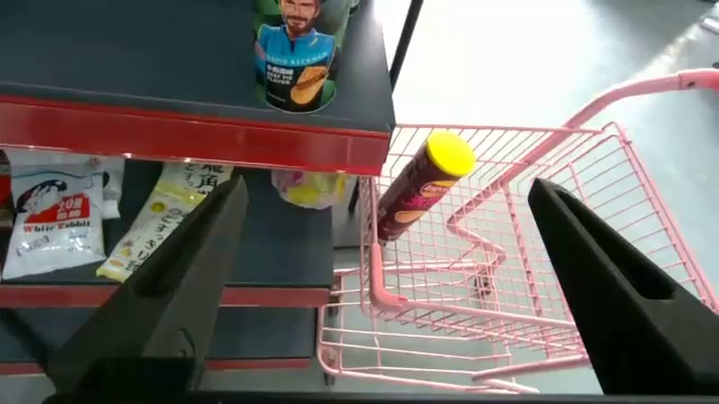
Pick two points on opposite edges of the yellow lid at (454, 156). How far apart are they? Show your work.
Real size ~ 6.5 cm
Edges: (431, 134), (470, 172)
Apparent size = sqrt((470 - 431)**2 + (172 - 134)**2) = 54 px
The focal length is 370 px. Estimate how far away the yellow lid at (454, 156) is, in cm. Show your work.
Distance = focal length * real size / apparent size = 370 * 6.5 / 54 = 44.5 cm
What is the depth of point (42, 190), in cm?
57.7
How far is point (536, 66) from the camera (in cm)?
224.4
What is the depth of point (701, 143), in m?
2.155
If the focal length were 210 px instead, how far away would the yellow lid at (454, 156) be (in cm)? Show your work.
Distance = focal length * real size / apparent size = 210 * 6.5 / 54 = 25.3 cm
